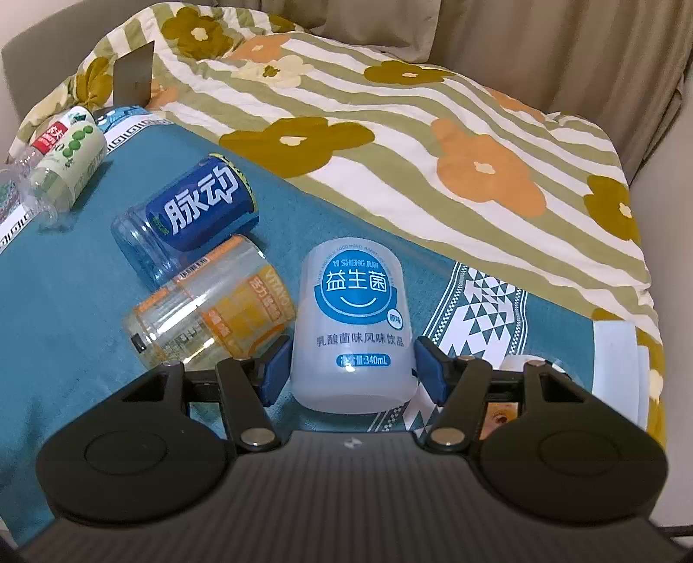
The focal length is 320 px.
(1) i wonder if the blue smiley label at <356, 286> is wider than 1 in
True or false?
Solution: true
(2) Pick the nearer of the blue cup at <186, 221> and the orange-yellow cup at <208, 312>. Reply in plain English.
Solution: Looking at the blue cup at <186, 221> and the orange-yellow cup at <208, 312>, the camera sits closer to the orange-yellow cup.
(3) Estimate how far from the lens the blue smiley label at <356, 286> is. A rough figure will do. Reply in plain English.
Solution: The blue smiley label at <356, 286> appears at a camera distance of 6 in.
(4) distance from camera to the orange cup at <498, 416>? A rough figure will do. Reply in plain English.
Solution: The orange cup at <498, 416> is at a depth of 5 in.
